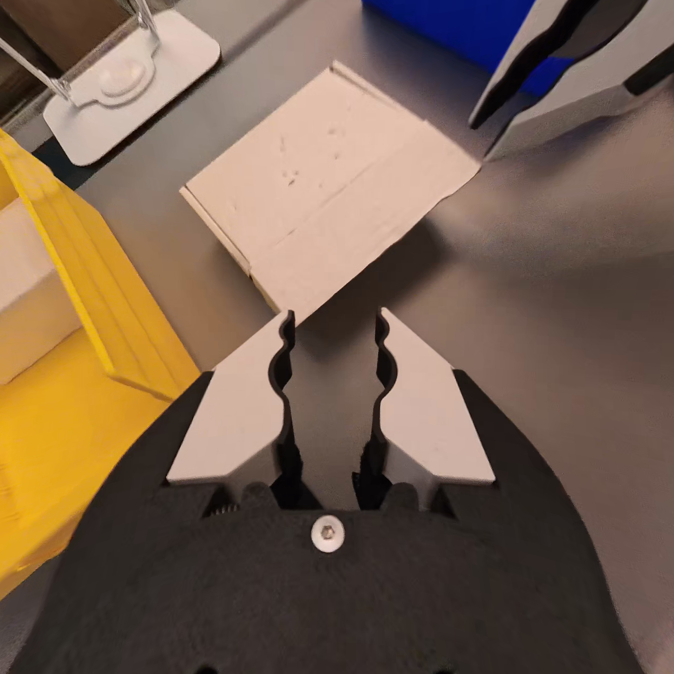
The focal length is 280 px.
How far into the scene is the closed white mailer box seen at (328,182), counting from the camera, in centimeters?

19.0 cm.

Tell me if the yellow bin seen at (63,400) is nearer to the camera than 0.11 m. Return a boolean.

False

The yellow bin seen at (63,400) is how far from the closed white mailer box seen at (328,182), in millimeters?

291 mm.

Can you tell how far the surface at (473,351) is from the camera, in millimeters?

197 mm.

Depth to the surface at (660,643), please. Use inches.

5.6 in.

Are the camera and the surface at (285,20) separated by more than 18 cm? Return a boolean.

True

